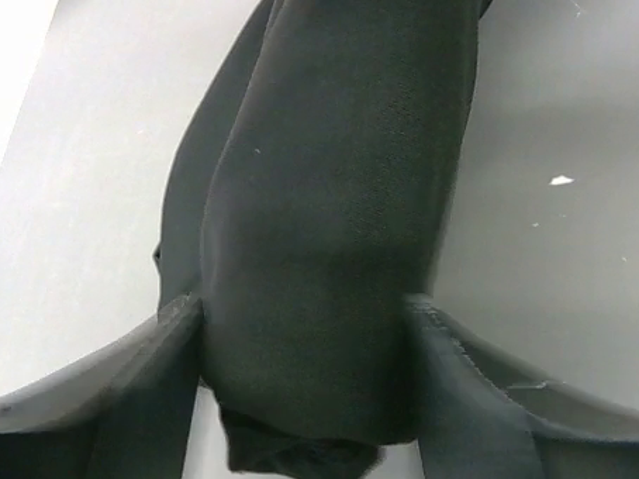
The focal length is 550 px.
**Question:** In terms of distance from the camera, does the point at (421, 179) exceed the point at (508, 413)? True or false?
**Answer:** True

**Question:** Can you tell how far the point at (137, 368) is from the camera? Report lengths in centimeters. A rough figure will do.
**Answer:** Roughly 9 cm from the viewpoint.

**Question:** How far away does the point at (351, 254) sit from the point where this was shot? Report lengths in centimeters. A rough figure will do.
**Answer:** Estimated at 12 cm.

